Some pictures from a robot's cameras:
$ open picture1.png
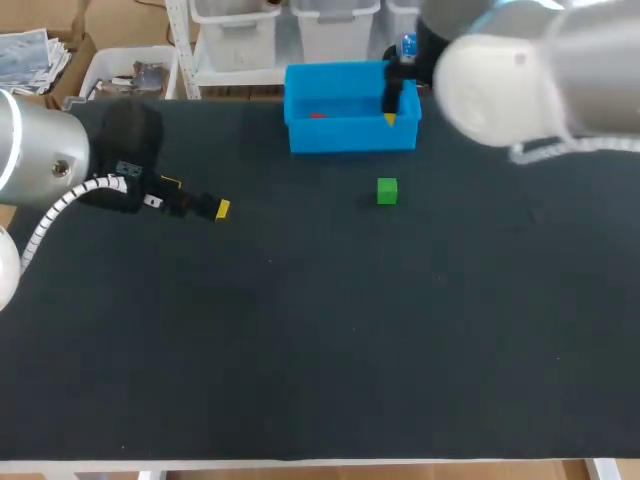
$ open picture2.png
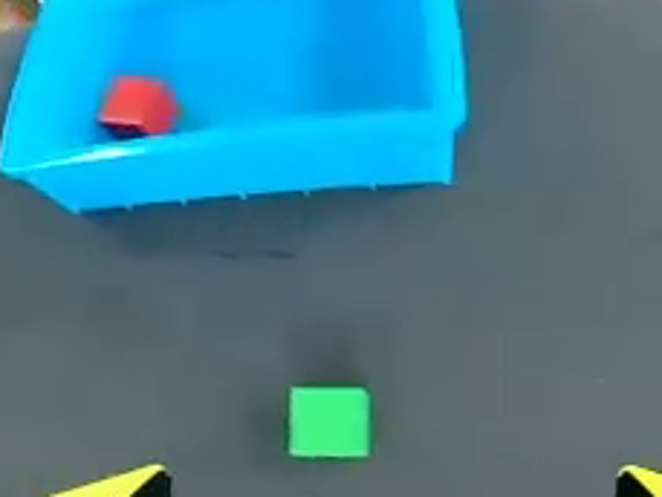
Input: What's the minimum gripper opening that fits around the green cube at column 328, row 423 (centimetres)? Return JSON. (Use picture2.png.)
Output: {"result_cm": 3.5}
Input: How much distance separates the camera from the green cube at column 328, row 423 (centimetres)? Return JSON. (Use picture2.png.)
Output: {"result_cm": 24.3}
